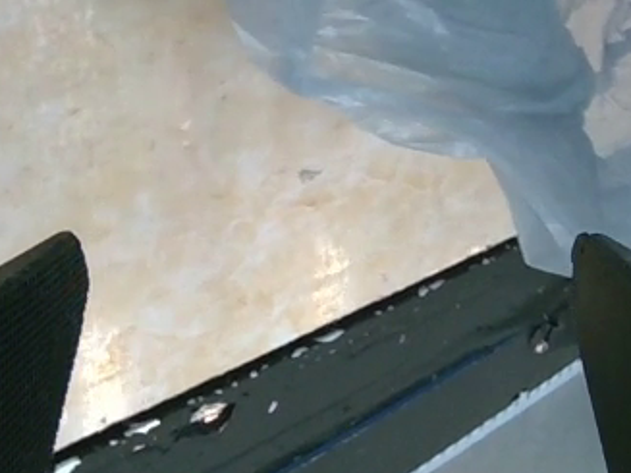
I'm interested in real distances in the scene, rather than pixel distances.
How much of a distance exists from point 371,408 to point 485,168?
0.429 ft

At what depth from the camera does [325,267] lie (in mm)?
360

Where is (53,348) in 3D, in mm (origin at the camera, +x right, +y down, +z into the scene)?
(-42, 18, 136)

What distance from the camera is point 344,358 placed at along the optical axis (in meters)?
0.39

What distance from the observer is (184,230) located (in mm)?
302

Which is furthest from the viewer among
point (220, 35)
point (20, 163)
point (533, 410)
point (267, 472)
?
point (533, 410)

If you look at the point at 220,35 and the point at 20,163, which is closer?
the point at 20,163

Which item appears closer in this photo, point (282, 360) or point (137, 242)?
point (137, 242)

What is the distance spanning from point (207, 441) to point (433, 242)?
0.14 metres

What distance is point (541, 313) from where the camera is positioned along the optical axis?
0.49 metres

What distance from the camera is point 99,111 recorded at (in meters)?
0.26

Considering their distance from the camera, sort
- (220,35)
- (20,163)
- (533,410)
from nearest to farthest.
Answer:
(20,163), (220,35), (533,410)

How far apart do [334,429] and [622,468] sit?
0.29 meters

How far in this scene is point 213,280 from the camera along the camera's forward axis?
0.32m

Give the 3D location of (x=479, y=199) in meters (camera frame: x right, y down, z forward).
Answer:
(0.082, -0.019, 0.414)

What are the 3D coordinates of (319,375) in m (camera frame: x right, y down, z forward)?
(0.002, 0.062, 0.387)

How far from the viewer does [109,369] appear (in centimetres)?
30.7

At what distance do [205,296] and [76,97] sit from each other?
0.330 feet

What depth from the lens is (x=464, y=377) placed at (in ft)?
1.51

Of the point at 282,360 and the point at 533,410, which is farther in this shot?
the point at 533,410

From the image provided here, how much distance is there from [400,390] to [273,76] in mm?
206

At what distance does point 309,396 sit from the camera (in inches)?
15.23

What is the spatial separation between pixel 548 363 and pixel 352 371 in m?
0.17
